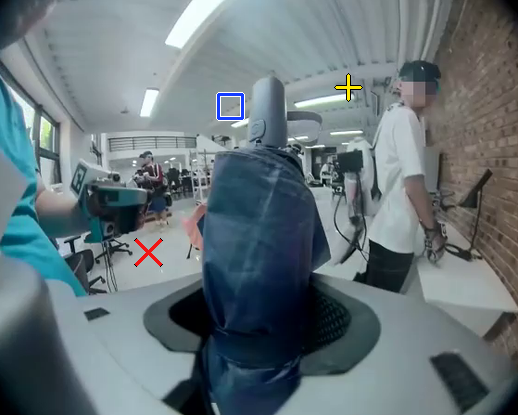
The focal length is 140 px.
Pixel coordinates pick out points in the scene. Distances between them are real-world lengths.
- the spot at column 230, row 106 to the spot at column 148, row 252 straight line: 13 feet
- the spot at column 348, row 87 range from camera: 7 feet
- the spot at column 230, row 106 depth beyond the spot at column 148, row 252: 4 feet
